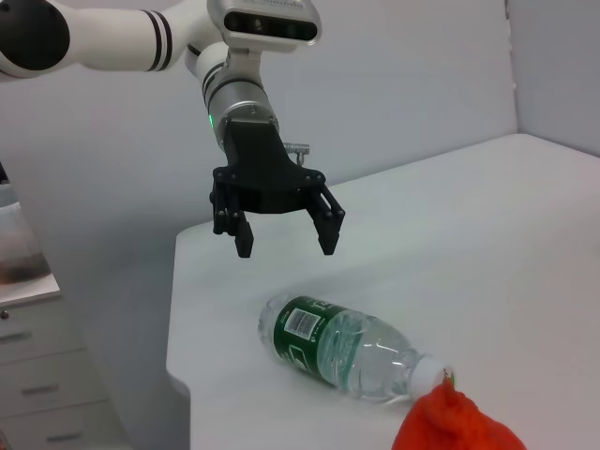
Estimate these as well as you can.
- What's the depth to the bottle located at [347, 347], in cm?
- 42.9 cm
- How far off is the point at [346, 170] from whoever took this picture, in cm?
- 93.8 cm
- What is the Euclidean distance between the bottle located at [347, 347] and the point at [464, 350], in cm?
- 10.7 cm
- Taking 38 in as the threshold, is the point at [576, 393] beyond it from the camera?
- nope
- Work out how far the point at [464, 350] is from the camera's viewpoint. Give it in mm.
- 469 mm
